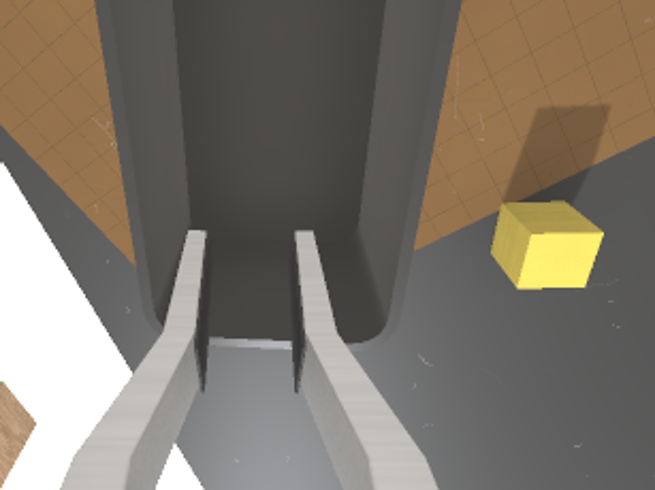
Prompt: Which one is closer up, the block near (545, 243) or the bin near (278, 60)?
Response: the bin

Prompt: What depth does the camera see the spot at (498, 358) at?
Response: 32.0 cm

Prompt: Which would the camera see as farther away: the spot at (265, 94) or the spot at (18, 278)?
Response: the spot at (18, 278)

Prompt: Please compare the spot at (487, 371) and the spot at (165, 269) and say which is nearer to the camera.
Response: the spot at (165, 269)

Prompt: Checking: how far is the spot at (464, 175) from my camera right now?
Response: 24.3 cm

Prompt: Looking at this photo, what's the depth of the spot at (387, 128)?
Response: 18.7 cm

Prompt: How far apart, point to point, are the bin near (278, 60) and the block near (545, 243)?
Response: 15.5 cm

